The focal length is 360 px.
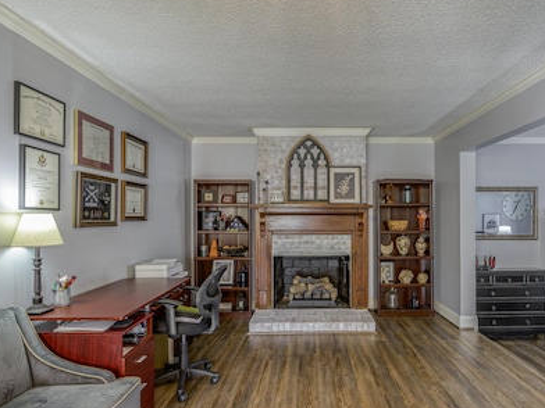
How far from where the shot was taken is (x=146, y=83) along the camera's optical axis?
3.46m

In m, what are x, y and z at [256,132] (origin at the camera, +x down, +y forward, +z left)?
(-0.97, 5.00, 0.18)

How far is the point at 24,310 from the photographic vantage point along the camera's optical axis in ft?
7.54

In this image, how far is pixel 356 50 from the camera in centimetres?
257

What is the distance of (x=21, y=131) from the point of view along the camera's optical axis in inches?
96.1

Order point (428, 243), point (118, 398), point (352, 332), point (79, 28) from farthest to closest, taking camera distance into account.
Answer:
1. point (428, 243)
2. point (352, 332)
3. point (79, 28)
4. point (118, 398)

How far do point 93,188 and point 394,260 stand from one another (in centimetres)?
393

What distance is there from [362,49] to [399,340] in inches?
122

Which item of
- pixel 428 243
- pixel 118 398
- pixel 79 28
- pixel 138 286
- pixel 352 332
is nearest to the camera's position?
pixel 118 398

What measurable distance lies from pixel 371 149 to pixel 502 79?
7.95 ft

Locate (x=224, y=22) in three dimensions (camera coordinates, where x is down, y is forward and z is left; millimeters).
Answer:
(-1108, 2306, 274)

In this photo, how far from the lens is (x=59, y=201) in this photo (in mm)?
2764

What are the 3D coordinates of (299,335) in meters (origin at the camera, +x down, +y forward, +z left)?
(1.59, 4.24, -0.35)

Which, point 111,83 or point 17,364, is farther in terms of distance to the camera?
point 111,83

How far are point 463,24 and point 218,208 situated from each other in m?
4.03

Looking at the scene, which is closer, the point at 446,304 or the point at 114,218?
the point at 114,218

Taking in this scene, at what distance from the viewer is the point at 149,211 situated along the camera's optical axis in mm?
4216

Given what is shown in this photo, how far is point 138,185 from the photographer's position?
3954mm

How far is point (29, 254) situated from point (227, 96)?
215 centimetres

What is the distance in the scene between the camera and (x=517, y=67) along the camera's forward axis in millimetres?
2705

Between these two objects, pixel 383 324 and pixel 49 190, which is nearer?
pixel 49 190

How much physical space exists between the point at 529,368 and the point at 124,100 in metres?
4.62

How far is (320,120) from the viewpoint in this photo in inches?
175
